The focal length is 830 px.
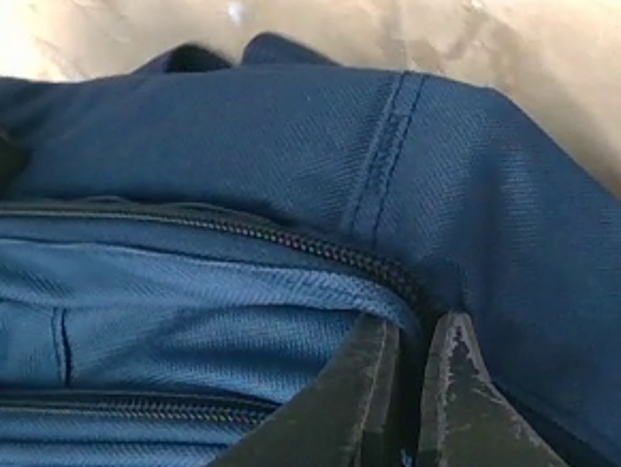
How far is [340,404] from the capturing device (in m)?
0.099

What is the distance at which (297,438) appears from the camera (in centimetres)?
9.1

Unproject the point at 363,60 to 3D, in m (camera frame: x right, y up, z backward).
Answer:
(0.019, 0.059, -0.285)

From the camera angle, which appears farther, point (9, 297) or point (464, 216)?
point (9, 297)

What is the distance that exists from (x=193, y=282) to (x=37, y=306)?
0.136 ft

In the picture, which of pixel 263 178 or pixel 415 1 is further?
pixel 415 1

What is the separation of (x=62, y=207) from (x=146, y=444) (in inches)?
2.14

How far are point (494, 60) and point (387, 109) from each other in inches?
3.84

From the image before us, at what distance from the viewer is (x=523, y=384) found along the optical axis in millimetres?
174

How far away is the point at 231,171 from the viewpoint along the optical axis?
7.41 inches

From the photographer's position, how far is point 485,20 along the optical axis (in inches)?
10.28

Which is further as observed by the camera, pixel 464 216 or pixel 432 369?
pixel 464 216

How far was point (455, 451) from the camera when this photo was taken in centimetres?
8.5

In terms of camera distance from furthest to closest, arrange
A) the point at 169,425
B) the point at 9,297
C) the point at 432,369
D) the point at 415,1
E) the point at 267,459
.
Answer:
1. the point at 415,1
2. the point at 9,297
3. the point at 169,425
4. the point at 432,369
5. the point at 267,459

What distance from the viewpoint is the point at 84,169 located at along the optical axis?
0.701 feet

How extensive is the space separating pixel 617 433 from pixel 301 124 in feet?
0.326

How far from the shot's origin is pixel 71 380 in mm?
192

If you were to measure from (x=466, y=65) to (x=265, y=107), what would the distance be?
0.331ft

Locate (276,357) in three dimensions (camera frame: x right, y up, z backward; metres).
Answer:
(-0.006, -0.024, -0.168)

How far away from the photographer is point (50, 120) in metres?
0.231

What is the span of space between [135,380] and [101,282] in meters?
0.022

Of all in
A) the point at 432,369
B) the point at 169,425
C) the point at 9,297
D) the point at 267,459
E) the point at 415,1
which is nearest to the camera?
the point at 267,459

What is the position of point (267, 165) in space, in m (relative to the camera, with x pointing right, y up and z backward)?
(-0.009, 0.015, -0.185)
